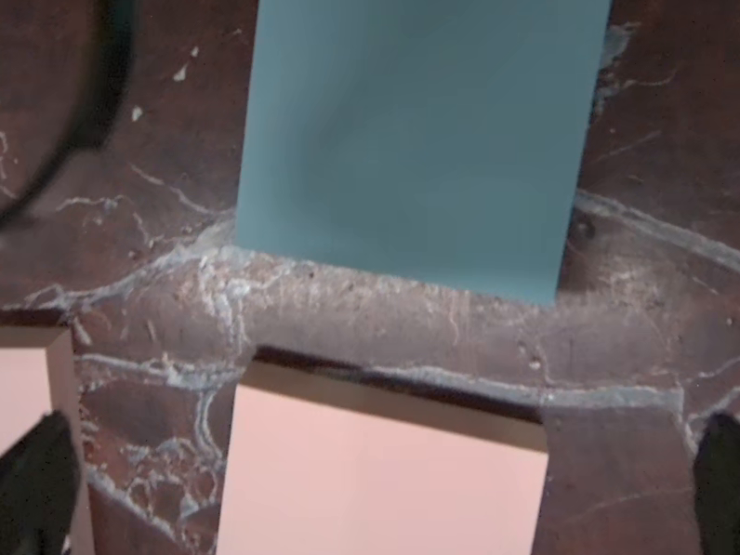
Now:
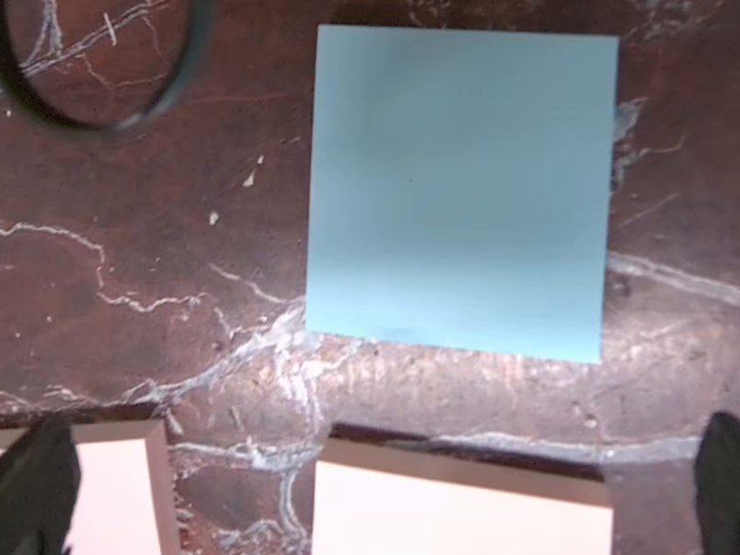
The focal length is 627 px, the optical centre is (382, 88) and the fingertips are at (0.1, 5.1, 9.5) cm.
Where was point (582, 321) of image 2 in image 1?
[539, 261]
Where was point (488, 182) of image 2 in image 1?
[453, 102]
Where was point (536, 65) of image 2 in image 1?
out of view
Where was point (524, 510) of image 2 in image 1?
[457, 451]
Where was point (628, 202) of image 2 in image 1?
[605, 137]
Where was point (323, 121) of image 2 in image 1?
[269, 15]
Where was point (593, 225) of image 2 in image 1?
[565, 160]
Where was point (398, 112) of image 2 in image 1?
[358, 12]
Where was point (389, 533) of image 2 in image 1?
[313, 466]
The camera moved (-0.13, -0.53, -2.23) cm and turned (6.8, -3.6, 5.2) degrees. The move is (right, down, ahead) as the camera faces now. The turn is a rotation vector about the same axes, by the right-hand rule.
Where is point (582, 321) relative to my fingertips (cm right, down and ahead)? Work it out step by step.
Same point in image 1: (539, 261)
Lens distortion: small
Corrected for the turn = (539, 261) rotated by (-6.8, 3.6, -5.2) degrees = (608, 330)
Parallax in x = 608 - 582 = 26 px
Pixels from centre = 608 - 382 = 226 px
Depth = (focal length · move right - pixels from centre · move ahead) / parallax = (627 · (-0.13) - 226 · (-2.23)) / 26 = (-81.51 - (-503.98)) / 26 = 422.47 / 26 = 16.2 cm
Right of the camera ≈ 5.2 cm
Down from the camera ≈ 5.6 cm
Offset = (right, down, depth) - fingertips = (5.2, 5.6, 16.2) - (0.1, 5.1, 9.5) = (5.1, 0.5, 6.7) cm
Between the fingers? no
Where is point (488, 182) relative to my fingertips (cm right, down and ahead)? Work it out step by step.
Same point in image 1: (453, 102)
Lens distortion: small, but non-square pixels can throw off triangulation
Depth ≈ 16.4 cm
Right of the camera ≈ 2.8 cm
Down from the camera ≈ 2.3 cm
Offset = (right, down, depth) - fingertips = (2.8, 2.3, 16.4) - (0.1, 5.1, 9.5) = (2.7, -2.8, 6.9) cm
Between the fingers? no
